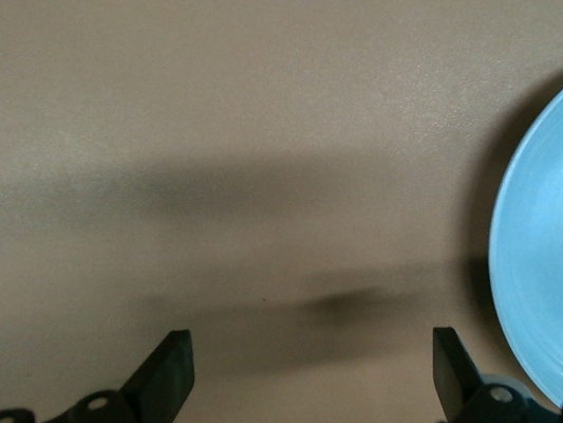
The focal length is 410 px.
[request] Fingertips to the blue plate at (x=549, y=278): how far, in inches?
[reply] 4.8
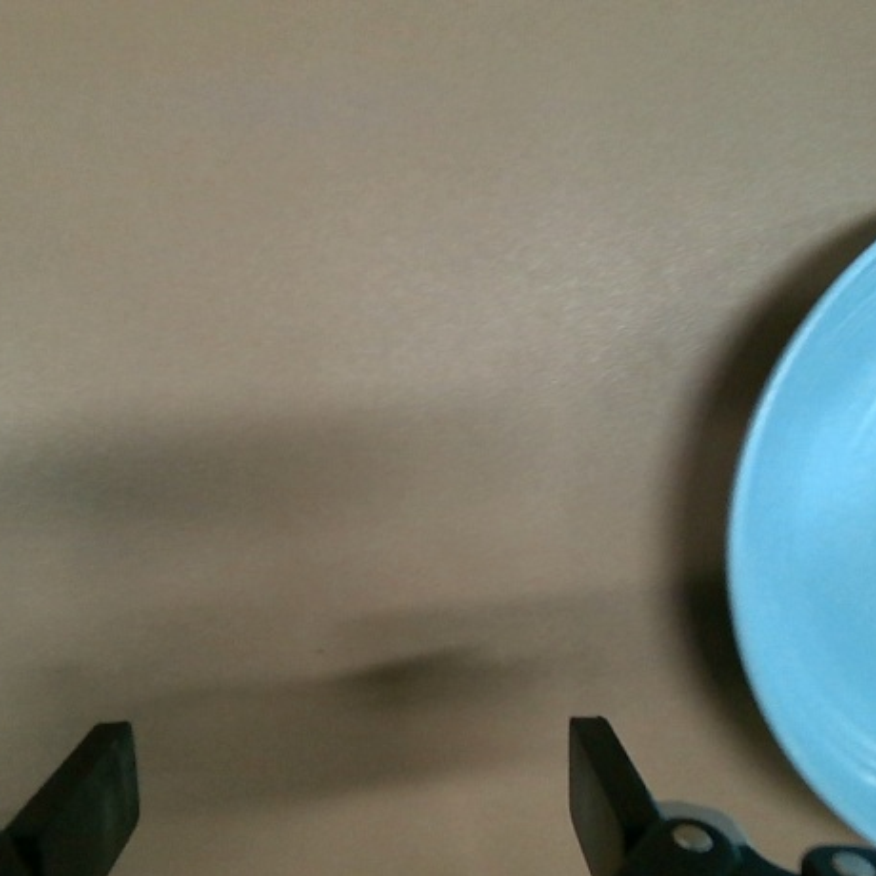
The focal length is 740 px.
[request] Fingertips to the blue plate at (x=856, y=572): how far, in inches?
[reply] 5.7
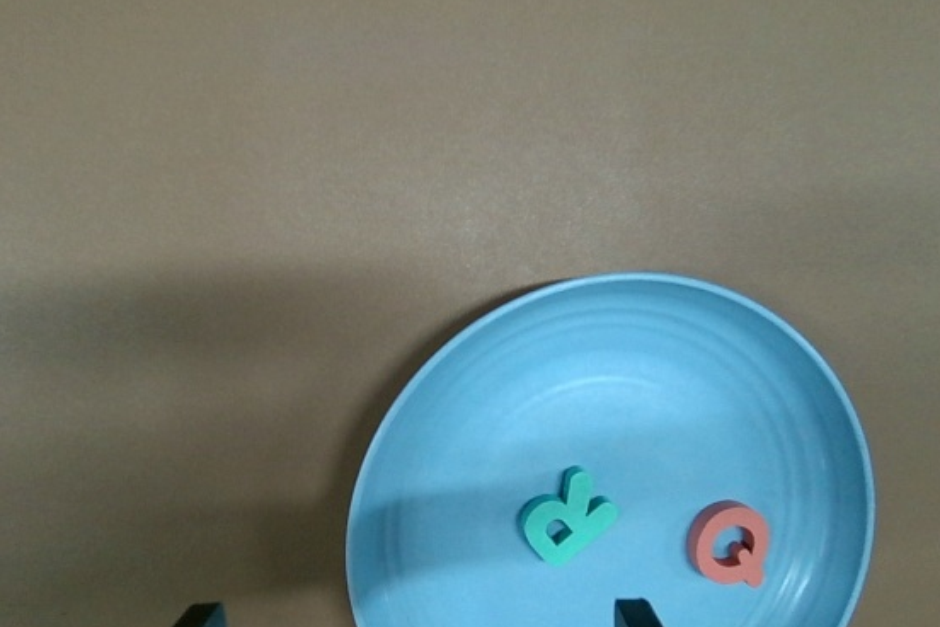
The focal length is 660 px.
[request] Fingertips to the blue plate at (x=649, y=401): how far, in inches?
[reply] 5.0
